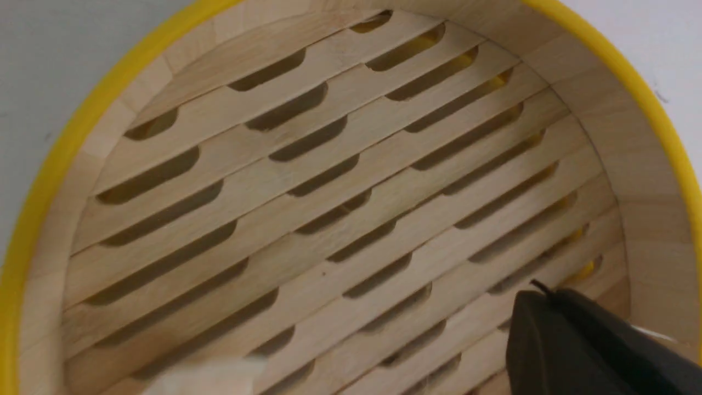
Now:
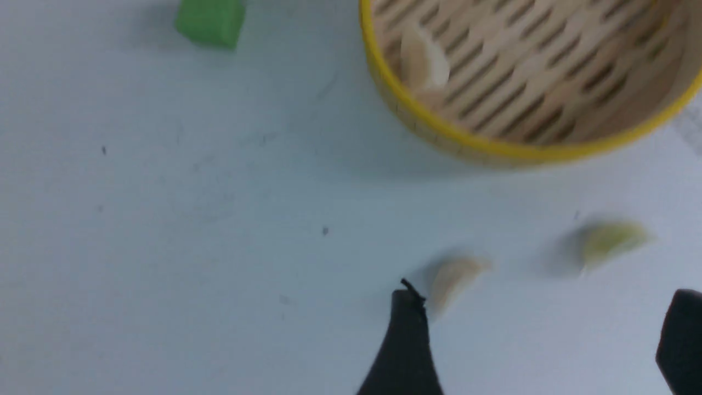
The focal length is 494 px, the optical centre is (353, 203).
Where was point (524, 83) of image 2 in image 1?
out of view
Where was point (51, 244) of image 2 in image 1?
out of view
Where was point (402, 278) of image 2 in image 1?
out of view
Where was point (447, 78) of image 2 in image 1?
out of view
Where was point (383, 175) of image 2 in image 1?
out of view
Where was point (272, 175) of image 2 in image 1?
out of view
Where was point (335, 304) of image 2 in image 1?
out of view
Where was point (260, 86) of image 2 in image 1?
out of view
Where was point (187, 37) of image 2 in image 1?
out of view
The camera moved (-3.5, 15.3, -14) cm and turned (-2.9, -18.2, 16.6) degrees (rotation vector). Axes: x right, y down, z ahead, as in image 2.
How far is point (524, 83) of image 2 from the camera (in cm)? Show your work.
In image 1: out of view, so can't triangulate
Depth ≈ 31.8 cm
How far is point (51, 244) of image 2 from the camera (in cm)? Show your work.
In image 1: out of view, so can't triangulate
Depth ≈ 37.1 cm
